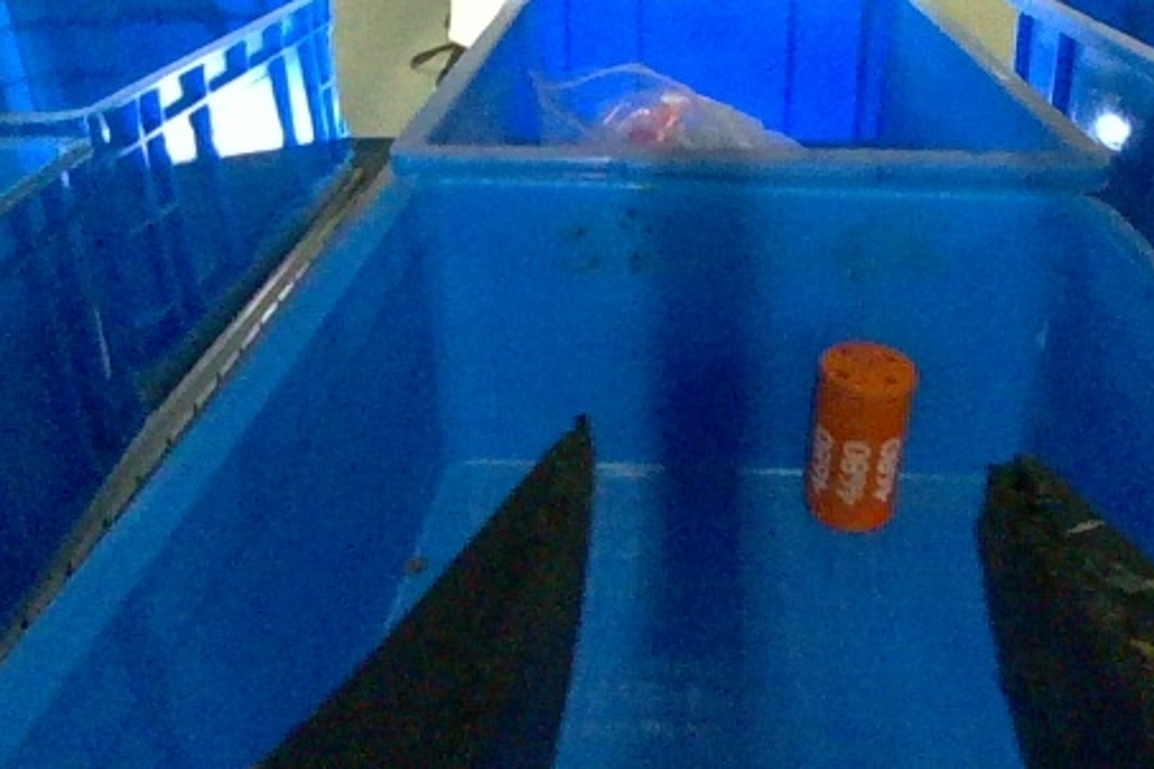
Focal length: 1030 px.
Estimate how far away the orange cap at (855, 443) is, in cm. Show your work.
Actual size ≈ 8.9 cm
Edges: (839, 528), (874, 343)
Size in the image = sqrt((874 - 839)^2 + (528 - 343)^2) = 188 px
Distance = focal length * actual size / size in the image = 1030 * 8.9 / 188 = 48.8 cm
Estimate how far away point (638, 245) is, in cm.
47.7
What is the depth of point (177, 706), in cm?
25.0
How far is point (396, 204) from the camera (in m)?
0.445
